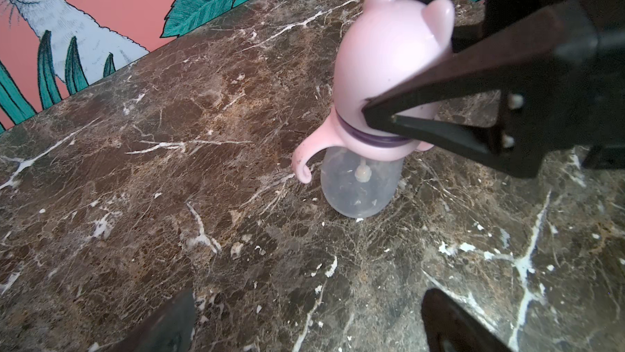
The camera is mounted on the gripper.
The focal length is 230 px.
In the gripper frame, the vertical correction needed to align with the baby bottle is 3.5 inches up.
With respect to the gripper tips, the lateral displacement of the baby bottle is 1.7 inches right.
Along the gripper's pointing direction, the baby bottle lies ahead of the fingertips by 2.4 inches.
